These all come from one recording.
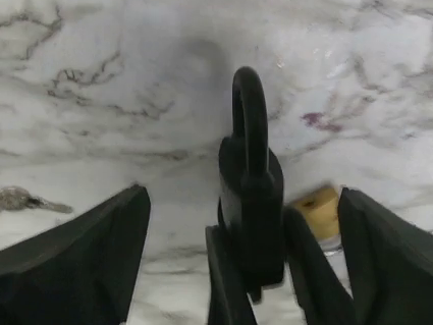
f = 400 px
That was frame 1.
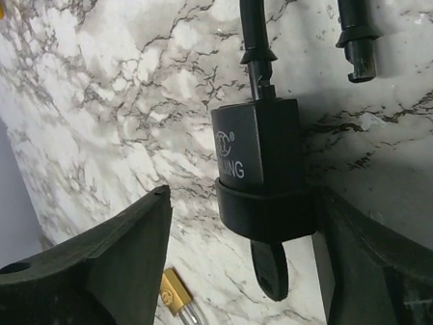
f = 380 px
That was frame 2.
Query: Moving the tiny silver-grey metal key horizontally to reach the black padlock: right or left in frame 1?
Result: right
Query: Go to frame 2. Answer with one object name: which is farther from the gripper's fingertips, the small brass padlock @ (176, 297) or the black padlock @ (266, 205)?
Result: the small brass padlock
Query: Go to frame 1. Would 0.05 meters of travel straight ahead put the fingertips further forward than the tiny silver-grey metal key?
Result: yes
